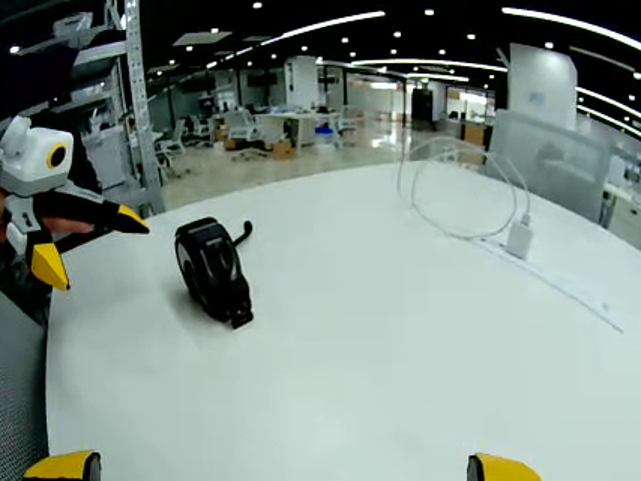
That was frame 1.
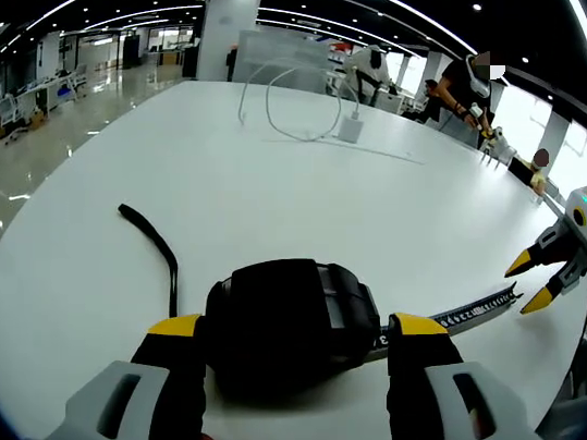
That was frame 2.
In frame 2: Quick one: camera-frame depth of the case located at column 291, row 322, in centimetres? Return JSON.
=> {"result_cm": 7.8}
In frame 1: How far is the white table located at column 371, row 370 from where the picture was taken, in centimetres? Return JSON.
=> {"result_cm": 23.4}
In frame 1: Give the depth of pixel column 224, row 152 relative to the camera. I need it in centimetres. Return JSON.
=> {"result_cm": 476.5}
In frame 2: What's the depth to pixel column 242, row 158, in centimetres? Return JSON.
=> {"result_cm": 33.7}
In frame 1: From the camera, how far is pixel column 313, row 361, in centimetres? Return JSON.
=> {"result_cm": 24.2}
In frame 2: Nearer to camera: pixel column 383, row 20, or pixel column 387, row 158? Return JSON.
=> {"result": "pixel column 387, row 158"}
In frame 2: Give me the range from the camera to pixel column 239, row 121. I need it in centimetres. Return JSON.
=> {"result_cm": 46.3}
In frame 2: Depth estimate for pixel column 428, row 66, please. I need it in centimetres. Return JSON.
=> {"result_cm": 436.8}
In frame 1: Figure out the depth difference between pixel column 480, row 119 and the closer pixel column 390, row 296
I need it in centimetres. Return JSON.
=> {"result_cm": 476.4}
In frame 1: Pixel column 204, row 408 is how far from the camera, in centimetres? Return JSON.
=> {"result_cm": 19.5}
